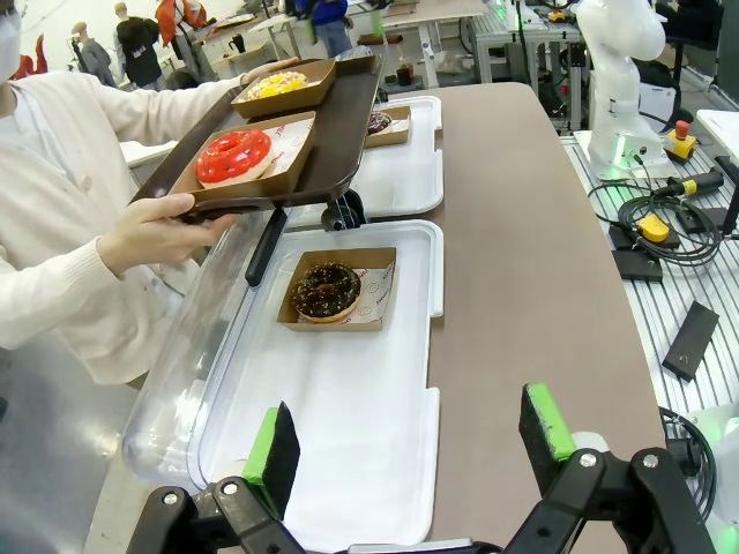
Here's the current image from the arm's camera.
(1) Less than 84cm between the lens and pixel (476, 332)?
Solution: yes
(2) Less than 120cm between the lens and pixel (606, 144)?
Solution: yes
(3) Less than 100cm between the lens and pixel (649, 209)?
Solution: yes
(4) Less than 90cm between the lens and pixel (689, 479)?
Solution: yes
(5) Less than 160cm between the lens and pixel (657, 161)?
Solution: yes
